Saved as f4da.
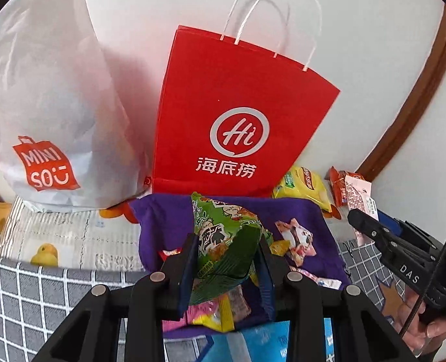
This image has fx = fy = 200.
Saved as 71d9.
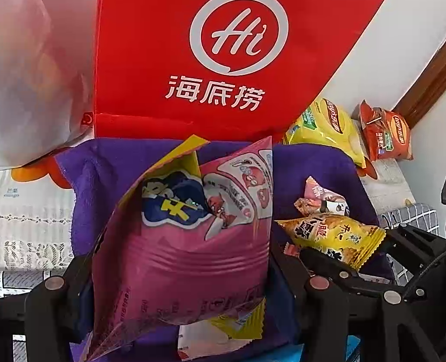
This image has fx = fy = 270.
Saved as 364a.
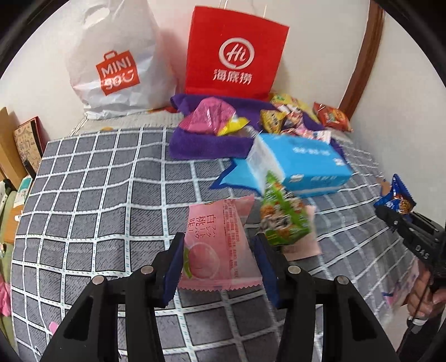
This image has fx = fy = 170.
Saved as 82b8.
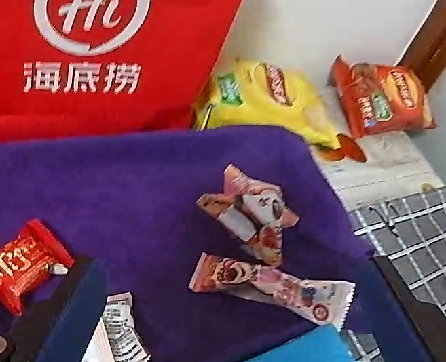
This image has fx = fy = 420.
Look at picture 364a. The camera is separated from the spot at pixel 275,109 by 34.7 centimeters.
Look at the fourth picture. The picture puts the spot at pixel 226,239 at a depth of 36.3 centimeters.
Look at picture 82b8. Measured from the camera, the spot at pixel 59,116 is 33.1 centimeters away.
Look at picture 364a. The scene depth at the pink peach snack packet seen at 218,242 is 10.7 centimeters.
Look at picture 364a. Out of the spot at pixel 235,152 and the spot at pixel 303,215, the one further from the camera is the spot at pixel 235,152.
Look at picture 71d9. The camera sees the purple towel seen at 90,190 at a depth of 20.2 centimeters.
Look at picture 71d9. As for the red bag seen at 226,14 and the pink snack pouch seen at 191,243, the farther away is the red bag.
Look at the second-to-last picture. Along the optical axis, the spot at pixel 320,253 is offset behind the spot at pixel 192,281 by 8.2 centimeters.
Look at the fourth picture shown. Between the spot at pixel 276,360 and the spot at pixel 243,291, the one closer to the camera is the spot at pixel 276,360.
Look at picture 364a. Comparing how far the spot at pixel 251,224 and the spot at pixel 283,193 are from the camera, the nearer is the spot at pixel 283,193.
